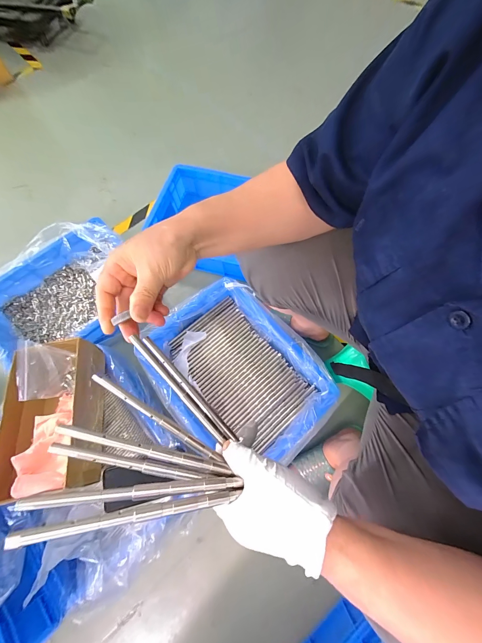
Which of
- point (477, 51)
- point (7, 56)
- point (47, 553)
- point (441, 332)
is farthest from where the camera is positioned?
point (7, 56)

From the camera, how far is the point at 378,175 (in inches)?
8.25

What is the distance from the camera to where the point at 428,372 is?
213 millimetres

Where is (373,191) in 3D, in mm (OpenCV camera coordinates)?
(114, -112, 219)

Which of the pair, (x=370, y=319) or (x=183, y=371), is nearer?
(x=370, y=319)

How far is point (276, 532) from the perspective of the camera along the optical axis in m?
0.204

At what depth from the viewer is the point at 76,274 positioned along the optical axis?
2.571 ft

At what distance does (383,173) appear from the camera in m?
0.205

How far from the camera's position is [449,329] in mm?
197

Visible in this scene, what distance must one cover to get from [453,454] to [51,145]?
1.993 m

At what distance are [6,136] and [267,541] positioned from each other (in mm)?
1997

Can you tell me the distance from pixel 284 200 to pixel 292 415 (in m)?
0.507

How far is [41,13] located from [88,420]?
1785mm

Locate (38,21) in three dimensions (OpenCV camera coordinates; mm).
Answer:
(-957, -1422, 1208)

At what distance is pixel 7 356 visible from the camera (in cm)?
62.5

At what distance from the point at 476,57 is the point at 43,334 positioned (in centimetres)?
94.0

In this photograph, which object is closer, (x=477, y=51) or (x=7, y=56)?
(x=477, y=51)

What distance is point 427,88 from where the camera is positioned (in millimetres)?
159

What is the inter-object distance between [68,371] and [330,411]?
57.7 centimetres

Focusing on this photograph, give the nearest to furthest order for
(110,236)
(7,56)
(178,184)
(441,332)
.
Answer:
(441,332), (110,236), (178,184), (7,56)

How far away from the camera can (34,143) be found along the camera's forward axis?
4.471 ft

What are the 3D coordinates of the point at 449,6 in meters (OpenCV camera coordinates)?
(0.122, -0.184, 0.149)
